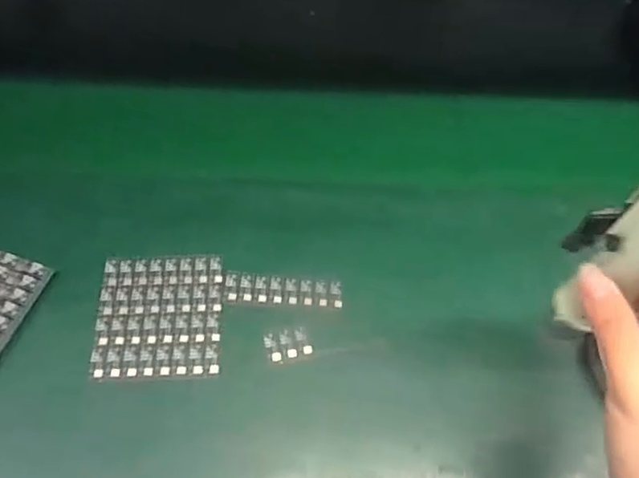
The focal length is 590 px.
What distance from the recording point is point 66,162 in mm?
531

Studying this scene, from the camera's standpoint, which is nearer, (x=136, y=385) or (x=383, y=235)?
(x=136, y=385)

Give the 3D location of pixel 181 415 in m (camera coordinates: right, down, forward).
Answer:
(-0.099, 0.127, 0.421)

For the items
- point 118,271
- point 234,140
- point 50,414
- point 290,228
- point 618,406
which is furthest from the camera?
point 234,140

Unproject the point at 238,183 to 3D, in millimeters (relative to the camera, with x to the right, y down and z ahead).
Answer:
(-76, -53, 557)

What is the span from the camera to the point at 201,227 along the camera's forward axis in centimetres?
52.1

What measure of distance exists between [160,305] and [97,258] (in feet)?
0.225

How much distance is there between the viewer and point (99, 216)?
500 millimetres

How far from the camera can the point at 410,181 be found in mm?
544

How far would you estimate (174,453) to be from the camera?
1.348ft

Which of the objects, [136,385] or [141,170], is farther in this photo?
[141,170]

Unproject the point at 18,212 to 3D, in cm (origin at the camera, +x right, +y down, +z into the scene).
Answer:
(-25.1, -2.2, 49.1)

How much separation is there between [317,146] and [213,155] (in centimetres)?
10.3

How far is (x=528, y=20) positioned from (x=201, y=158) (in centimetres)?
59.9

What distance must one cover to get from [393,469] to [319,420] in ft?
0.206

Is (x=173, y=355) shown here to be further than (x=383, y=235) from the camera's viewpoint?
No

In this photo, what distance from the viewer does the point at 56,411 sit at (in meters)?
0.418

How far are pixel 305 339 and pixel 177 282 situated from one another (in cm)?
11.4

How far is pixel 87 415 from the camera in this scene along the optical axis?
41.7 centimetres

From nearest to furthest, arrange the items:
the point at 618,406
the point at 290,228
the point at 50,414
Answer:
the point at 618,406
the point at 50,414
the point at 290,228

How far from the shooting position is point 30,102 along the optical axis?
56.6 cm

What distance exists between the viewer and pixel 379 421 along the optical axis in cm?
44.1

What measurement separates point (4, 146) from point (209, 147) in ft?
0.598
